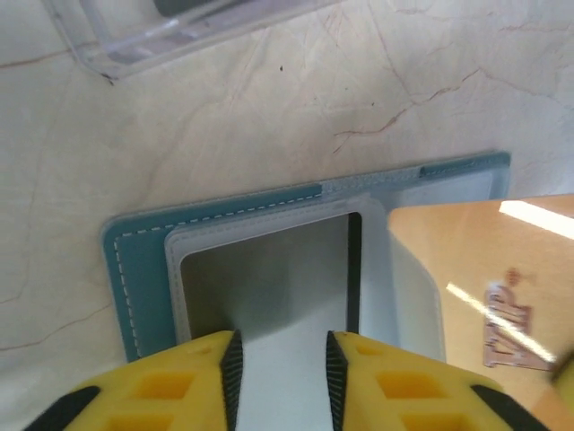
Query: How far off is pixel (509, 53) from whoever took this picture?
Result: About 13.3 cm from the camera.
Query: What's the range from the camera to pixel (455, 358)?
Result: Its depth is about 9.6 cm.
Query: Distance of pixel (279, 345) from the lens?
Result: The depth is 11.3 cm.
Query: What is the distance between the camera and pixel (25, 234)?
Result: Depth: 7.0 cm.
